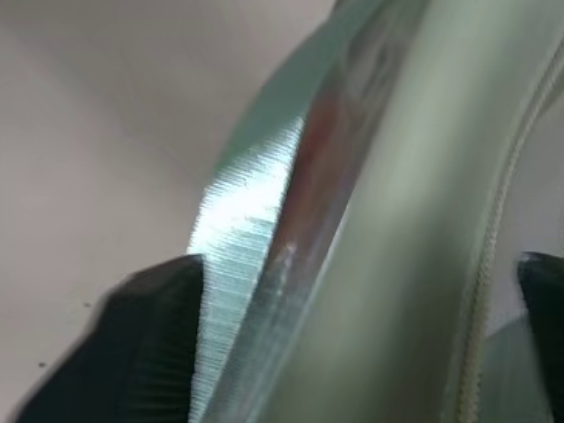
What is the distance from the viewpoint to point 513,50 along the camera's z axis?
0.335ft

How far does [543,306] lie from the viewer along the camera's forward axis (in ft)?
0.30

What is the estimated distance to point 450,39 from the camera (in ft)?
0.34

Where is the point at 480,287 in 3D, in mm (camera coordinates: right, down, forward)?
(31, 12, 93)

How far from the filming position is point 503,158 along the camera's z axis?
3.88 inches

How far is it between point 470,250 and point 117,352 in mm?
54

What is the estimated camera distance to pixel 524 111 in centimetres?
10.2

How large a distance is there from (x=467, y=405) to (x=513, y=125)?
46 mm

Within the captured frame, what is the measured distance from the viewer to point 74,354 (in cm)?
7.2

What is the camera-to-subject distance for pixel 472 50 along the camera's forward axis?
0.10 metres

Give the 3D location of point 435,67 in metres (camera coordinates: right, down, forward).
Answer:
(0.026, -0.024, 0.101)

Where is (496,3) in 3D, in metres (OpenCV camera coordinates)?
(0.038, -0.037, 0.105)

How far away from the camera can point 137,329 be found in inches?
2.97

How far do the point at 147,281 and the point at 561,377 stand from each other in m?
0.06

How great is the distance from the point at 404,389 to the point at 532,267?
0.098ft

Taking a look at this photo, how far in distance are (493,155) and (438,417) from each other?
42 mm

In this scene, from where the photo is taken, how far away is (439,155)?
9.5 centimetres
